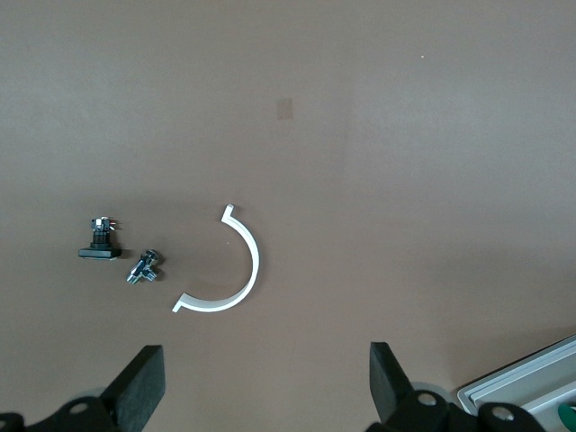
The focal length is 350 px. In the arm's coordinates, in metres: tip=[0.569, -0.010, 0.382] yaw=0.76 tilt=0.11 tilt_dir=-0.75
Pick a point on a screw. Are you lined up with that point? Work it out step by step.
Screw: at (500, 413)
Going straight down, the gripper lands at: (282, 211)
Gap right in the image ~ 0.068 m
Gap up in the image ~ 0.022 m (measured parallel to the ground, though from here the point appears below the landing spot)
Image right, in the arm's axes = (cos(yaw), sin(yaw)) = (cos(0.76), sin(0.76)) = (0.725, 0.689)
Image up, in the arm's axes = (-sin(yaw), cos(yaw)) = (-0.689, 0.725)
Move = gap right * image right + gap up * image up = 0.068 * (0.725, 0.689) + 0.022 * (-0.689, 0.725) = (0.034, 0.063) m
New position = tip + move = (0.569, -0.010) + (0.034, 0.063) = (0.603, 0.053) m
Length of the move = sqrt(0.034**2 + 0.063**2) = 0.072 m
Lined up (within 0.02 m)? 0.072 >= 0.02, so no
